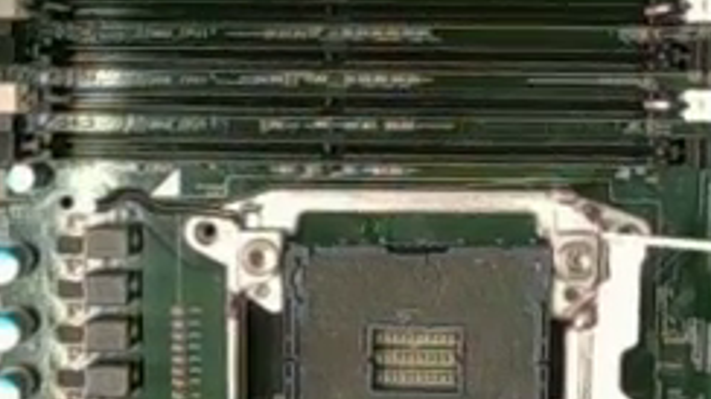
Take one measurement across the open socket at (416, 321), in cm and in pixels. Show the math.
Physical span: about 6.9 cm
Endpoints: (246, 321), (555, 321)
Apparent span = 555 - 246 = 309 px
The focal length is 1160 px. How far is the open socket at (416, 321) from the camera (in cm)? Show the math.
Depth = focal length * physical span / apparent span = 1160 * 6.9 / 309 = 25.9 cm
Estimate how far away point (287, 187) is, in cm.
26.1
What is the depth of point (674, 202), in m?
0.258
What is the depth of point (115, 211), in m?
0.263
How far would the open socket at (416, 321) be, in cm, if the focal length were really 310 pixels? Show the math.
Depth = focal length * physical span / apparent span = 310 * 6.9 / 309 = 6.9 cm
